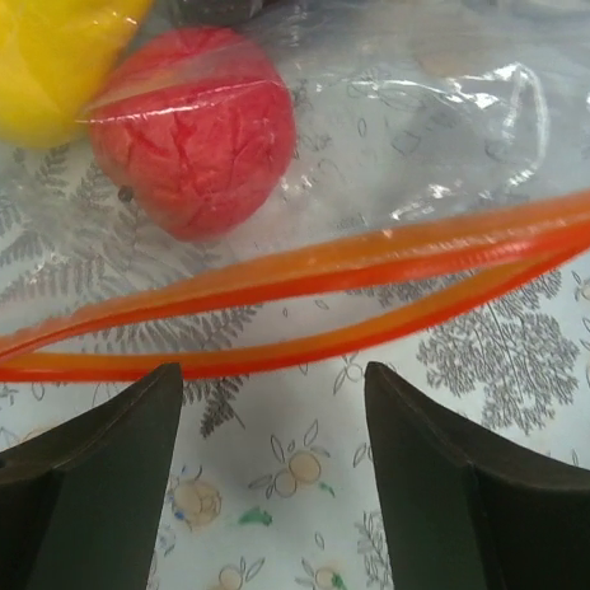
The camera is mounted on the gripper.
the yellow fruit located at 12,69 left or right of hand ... Left.
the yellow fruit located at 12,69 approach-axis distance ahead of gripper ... 0.071 metres.
